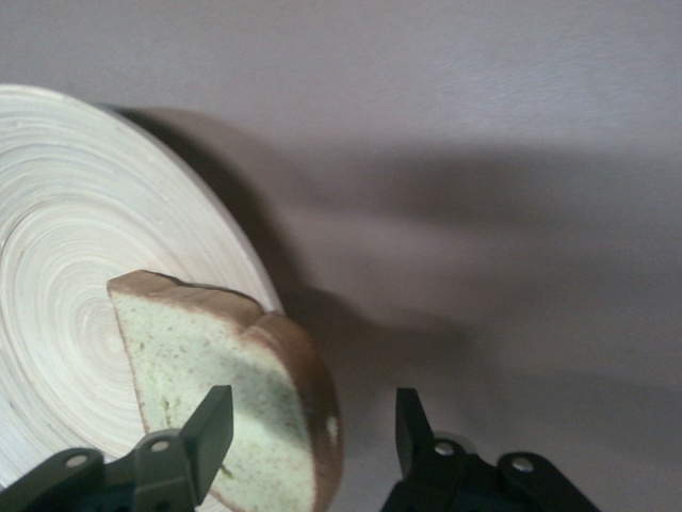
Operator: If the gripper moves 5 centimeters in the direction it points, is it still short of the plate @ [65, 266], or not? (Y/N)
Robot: Y
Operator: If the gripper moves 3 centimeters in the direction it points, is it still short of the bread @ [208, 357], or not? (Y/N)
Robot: N
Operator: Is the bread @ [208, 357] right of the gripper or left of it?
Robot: left
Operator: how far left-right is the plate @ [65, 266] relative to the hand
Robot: left by 156 millimeters
